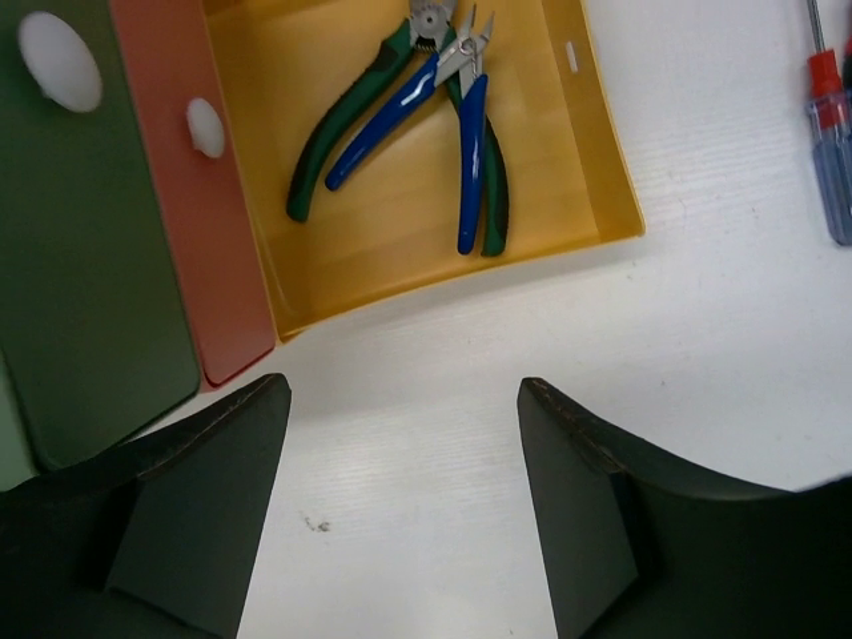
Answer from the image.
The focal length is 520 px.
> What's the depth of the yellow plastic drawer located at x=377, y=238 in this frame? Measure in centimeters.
Roughly 30.5 centimeters
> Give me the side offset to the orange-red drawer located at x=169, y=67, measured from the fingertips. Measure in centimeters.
Left 8.5 centimeters
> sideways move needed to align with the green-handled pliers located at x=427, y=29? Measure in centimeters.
Right 0.8 centimeters
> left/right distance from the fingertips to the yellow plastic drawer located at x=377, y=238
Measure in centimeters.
Left 2.0 centimeters
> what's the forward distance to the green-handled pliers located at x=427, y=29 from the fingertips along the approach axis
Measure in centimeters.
Roughly 21.3 centimeters
